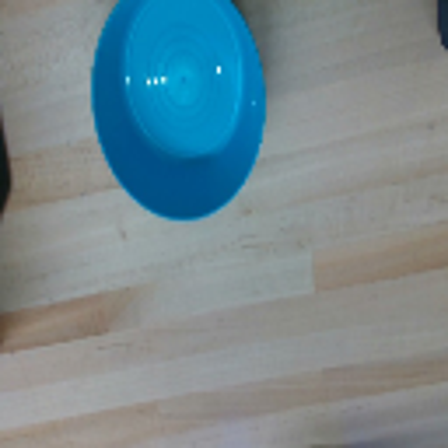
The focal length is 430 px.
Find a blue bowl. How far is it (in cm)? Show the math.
Pixel: (176, 106)
Edges: (92, 110), (264, 110)
Apparent size = 264 - 92 = 172 px
Real size ≈ 13.7 cm
Distance = focal length * real size / apparent size = 430 * 13.7 / 172 = 34.2 cm
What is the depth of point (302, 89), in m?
0.359
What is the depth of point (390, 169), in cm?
37.7
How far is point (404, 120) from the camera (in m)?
0.365
